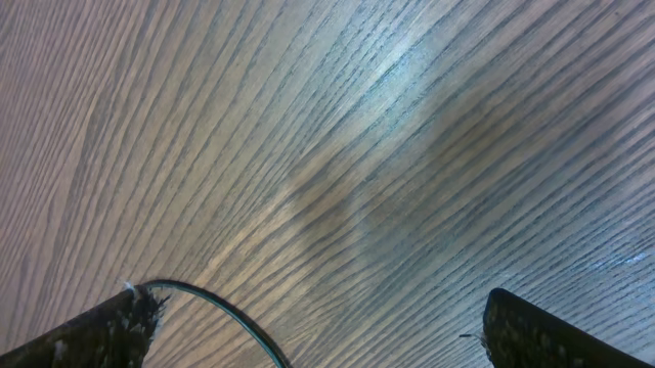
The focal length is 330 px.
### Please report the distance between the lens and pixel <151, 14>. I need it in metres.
0.176

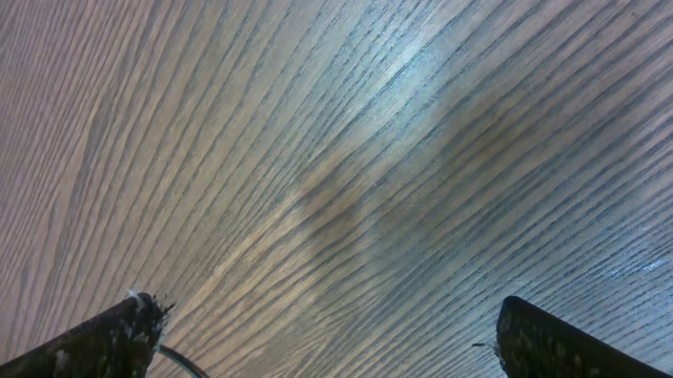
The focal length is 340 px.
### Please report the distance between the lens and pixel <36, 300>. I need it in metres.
0.276

